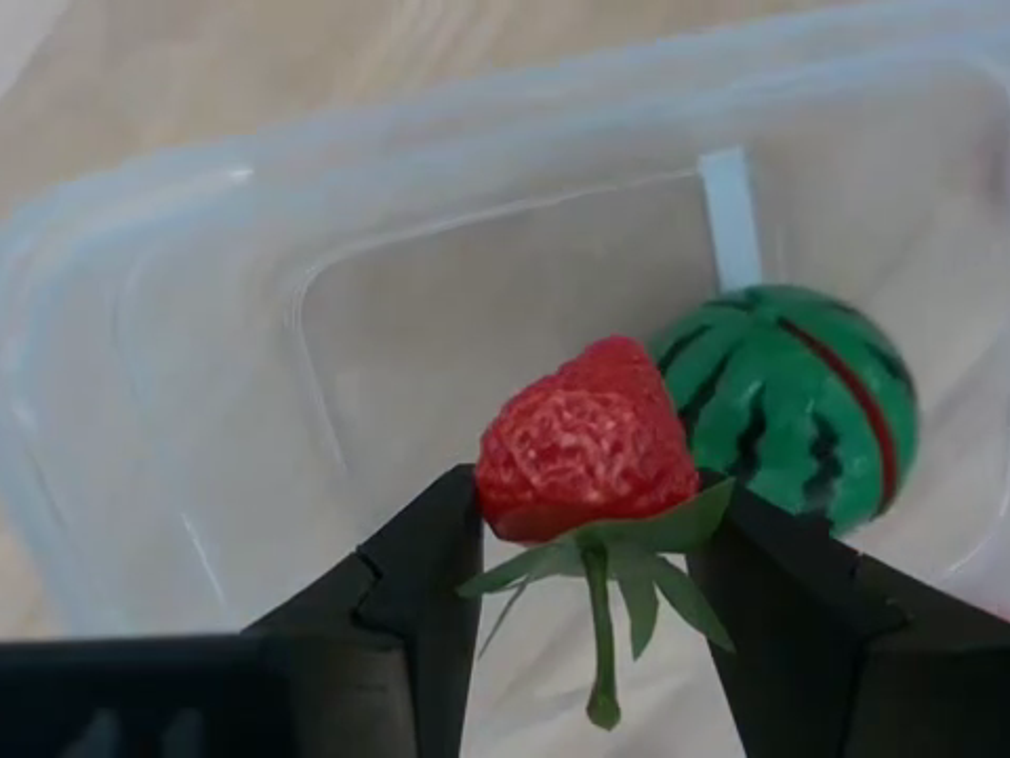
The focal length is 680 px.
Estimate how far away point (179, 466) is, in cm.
17.0
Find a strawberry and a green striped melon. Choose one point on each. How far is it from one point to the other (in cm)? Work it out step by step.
Strawberry: at (583, 455), depth ≈ 8.8 cm
Green striped melon: at (790, 386), depth ≈ 13.2 cm
Difference in the image plane ≈ 4.4 cm
Depth difference = 13.2 − 8.8 = 4.4 cm
Straight-line distance = √(difference in the image plane² + depth difference²) = √(4.4² + 4.4²) = 6.2 cm
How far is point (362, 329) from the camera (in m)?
0.168
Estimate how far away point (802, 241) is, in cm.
18.5
